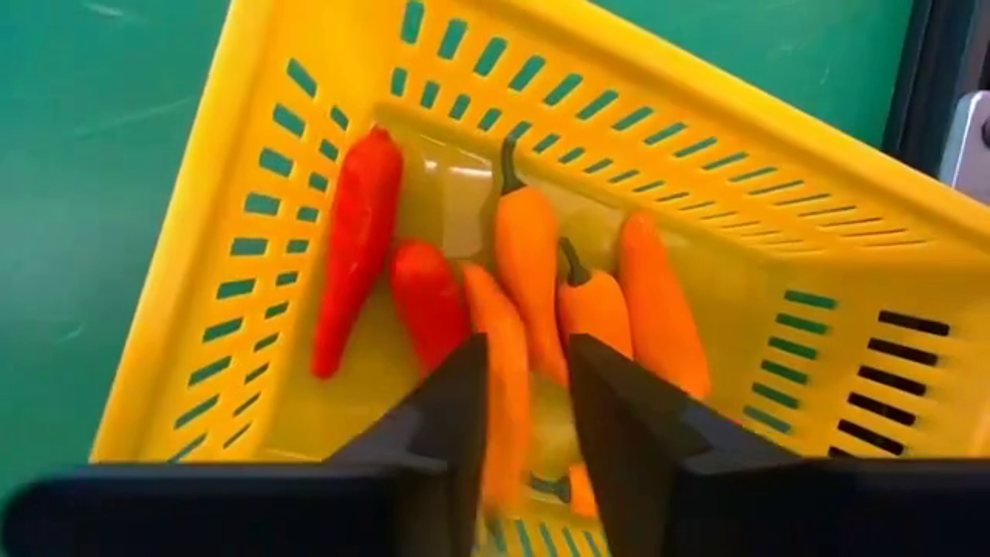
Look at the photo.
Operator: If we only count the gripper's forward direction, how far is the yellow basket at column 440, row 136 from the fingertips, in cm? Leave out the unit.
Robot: 2.8
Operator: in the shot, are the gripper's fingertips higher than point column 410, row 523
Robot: yes
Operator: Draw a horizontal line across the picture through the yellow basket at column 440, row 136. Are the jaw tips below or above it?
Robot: below
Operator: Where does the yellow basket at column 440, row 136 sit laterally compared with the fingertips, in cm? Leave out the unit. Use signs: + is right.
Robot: -2.3
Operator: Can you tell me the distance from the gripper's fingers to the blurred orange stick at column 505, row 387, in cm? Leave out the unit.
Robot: 1.0
